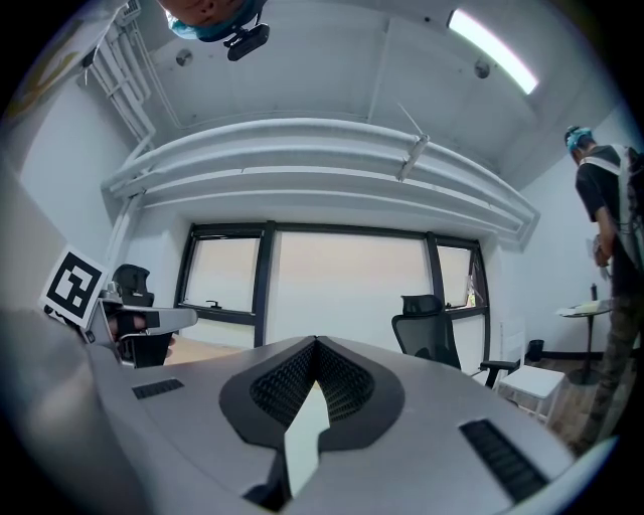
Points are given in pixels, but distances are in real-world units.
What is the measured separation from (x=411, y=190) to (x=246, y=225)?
161.1 cm

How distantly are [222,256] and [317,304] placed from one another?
100.8cm

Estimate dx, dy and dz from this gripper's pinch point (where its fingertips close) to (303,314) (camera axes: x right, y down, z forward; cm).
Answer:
(-12.3, 40.4, 113.2)

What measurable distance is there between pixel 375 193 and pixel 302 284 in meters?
1.031

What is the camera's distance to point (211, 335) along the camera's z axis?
1.119 meters

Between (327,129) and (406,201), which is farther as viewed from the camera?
(406,201)

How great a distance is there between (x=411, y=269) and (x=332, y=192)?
1.055m

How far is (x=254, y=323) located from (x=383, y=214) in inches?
56.29

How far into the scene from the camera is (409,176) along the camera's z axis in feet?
3.355

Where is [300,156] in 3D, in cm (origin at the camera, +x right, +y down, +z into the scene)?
(-12.8, -72.0, 93.4)

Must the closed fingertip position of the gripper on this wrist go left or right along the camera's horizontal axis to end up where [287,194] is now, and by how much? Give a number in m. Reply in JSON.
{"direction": "left", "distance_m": 0.258}

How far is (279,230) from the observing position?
56.74 inches

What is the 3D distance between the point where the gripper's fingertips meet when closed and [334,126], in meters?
1.051

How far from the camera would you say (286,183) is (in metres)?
1.200

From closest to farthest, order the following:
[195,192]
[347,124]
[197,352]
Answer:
[197,352]
[347,124]
[195,192]

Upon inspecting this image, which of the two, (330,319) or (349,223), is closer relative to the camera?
(330,319)

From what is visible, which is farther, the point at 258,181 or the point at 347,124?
the point at 258,181

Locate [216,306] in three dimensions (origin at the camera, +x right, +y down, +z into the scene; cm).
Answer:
(-93.2, 42.3, 121.3)

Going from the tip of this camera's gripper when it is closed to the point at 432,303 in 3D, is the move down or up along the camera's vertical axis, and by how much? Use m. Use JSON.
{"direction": "down", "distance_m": 0.262}

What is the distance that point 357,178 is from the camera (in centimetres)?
115.5

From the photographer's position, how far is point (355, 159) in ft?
3.114

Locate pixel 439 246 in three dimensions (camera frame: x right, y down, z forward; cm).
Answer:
(136.9, -15.0, 146.7)

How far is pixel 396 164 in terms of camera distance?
951mm

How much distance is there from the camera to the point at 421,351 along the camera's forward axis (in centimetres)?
75.5

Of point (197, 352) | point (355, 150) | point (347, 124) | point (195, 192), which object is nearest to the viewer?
point (197, 352)

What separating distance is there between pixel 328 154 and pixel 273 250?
917 millimetres

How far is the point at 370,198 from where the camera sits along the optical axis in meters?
1.231
